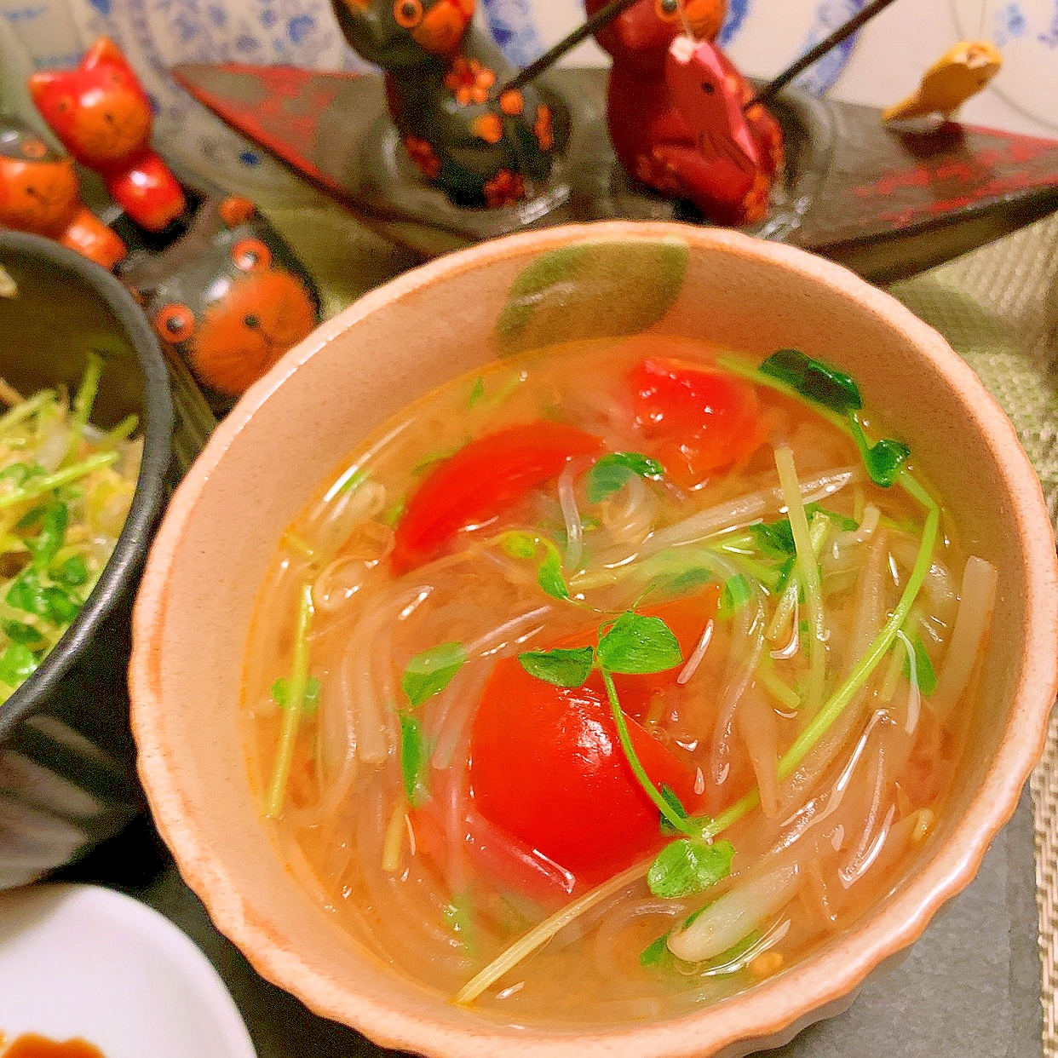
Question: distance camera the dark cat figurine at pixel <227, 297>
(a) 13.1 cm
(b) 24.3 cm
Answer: b

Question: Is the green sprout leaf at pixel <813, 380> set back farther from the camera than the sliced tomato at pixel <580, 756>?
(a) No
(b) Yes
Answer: b

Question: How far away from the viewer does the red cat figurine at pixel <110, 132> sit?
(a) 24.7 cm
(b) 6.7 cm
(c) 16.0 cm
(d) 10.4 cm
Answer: a

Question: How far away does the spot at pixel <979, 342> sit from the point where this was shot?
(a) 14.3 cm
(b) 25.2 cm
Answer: b

